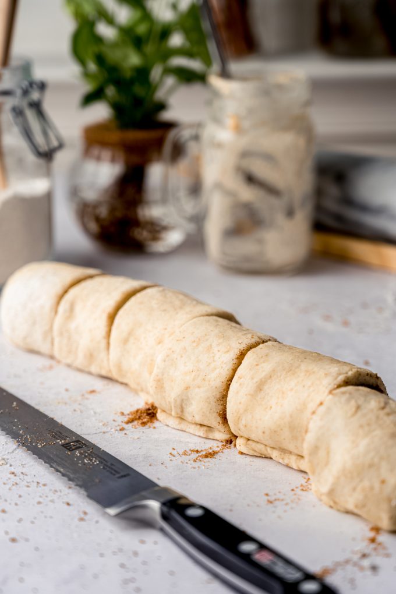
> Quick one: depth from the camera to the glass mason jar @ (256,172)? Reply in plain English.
Close to 746mm.
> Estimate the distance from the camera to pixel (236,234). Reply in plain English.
762mm, roughly.
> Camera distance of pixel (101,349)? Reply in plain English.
Roughly 635mm.
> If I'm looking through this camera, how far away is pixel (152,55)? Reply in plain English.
777mm.
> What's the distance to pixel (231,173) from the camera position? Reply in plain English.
I'd say 748mm.
